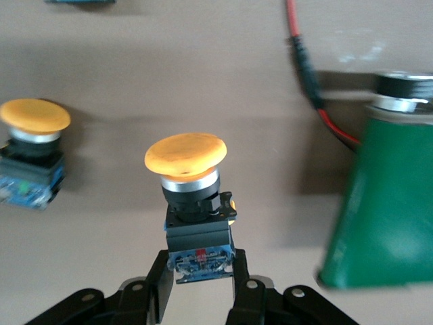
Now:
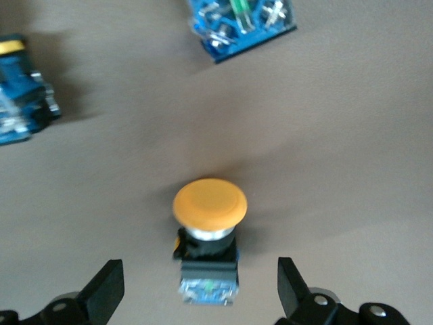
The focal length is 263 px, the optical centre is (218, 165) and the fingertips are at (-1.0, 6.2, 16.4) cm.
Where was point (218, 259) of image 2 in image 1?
[34, 163]
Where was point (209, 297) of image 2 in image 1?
[23, 199]
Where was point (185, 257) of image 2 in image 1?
[5, 154]
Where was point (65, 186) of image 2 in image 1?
out of view
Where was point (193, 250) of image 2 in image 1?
[11, 148]
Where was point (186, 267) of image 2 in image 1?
[5, 163]
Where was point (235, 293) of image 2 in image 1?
[46, 199]
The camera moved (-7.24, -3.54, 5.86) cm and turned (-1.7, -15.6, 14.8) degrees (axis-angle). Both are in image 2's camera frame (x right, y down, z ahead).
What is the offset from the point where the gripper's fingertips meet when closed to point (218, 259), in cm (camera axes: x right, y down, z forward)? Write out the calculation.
In image 1: (34, 163)
Lens distortion: small
Corrected for the turn = (34, 163) rotated by (1.7, 15.6, -14.8) degrees = (129, 188)
Shift in x = 129 − 218 = -89 px
Pixels from centre = 129 − 218 = -89 px
Depth = (focal length × move right − pixels from centre × move ahead) ÷ shift = (263 × (-7.24) − (-89) × 5.86) ÷ (-89) = (-1904.12 − (-521.54)) ÷ (-89) = -1382.58 ÷ (-89) = 15.5 cm
Right of the camera = (x − centre x) × depth ÷ focal length = (218 − 218) × 15.5 ÷ 263 = 0.0 cm
Down from the camera = (y − centre y) × depth ÷ focal length = (259 − 165) × 15.5 ÷ 263 = 5.5 cm
Offset = (right, down, depth) − fingertips = (0.0, 5.5, 15.5) − (-1.0, 6.2, 16.4) = (1.0, -0.7, -0.9) cm
If I closed now, would that point be between the fingertips? yes
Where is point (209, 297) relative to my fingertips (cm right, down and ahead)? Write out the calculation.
In image 1: (23, 199)
Lens distortion: small
Corrected for the turn = (23, 199) rotated by (1.7, 15.6, -14.8) degrees = (129, 221)
Shift in x = 129 − 209 = -80 px
Pixels from centre = 129 − 218 = -89 px
Depth = (focal length × move right − pixels from centre × move ahead) ÷ shift = (263 × (-7.24) − (-89) × 5.86) ÷ (-80) = (-1904.12 − (-521.54)) ÷ (-80) = -1382.58 ÷ (-80) = 17.3 cm
Right of the camera = (x − centre x) × depth ÷ focal length = (209 − 218) × 17.3 ÷ 263 = -0.6 cm
Down from the camera = (y − centre y) × depth ÷ focal length = (297 − 165) × 17.3 ÷ 263 = 8.7 cm
Offset = (right, down, depth) − fingertips = (-0.6, 8.7, 17.3) − (-1.0, 6.2, 16.4) = (0.4, 2.5, 0.9) cm
If I closed now, would that point be between the fingertips? no
